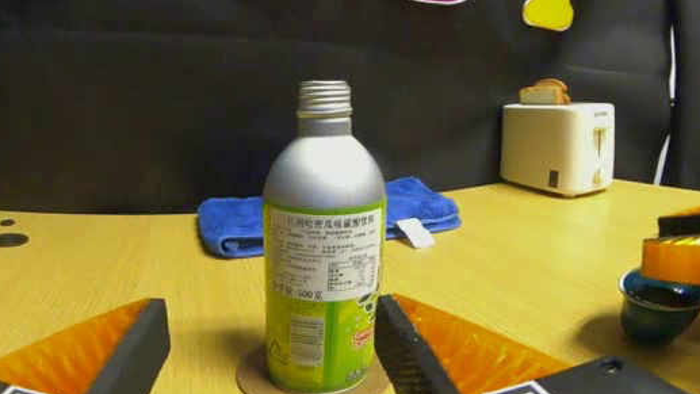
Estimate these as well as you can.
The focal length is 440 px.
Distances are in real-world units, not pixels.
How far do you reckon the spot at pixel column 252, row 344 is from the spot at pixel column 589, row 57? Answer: Measured point to point, the spot at pixel column 252, row 344 and the spot at pixel column 589, row 57 are 29.5 inches apart.
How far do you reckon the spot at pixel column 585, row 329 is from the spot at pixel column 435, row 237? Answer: Measured point to point, the spot at pixel column 585, row 329 and the spot at pixel column 435, row 237 are 8.5 inches apart.
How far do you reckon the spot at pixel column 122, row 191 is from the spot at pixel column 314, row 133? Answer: Measured point to point, the spot at pixel column 122, row 191 and the spot at pixel column 314, row 133 are 14.4 inches apart.
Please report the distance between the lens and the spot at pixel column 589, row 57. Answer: Relative to the camera, the spot at pixel column 589, row 57 sits at a depth of 26.4 inches.
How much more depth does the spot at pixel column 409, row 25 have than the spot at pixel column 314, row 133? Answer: The difference in camera distance, the spot at pixel column 409, row 25 minus the spot at pixel column 314, row 133, is 12.1 inches.
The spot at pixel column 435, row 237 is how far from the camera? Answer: The distance between the lens and the spot at pixel column 435, row 237 is 17.4 inches.
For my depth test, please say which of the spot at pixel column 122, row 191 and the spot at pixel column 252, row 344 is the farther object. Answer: Out of the spot at pixel column 122, row 191 and the spot at pixel column 252, row 344, the one further from the camera is the spot at pixel column 122, row 191.
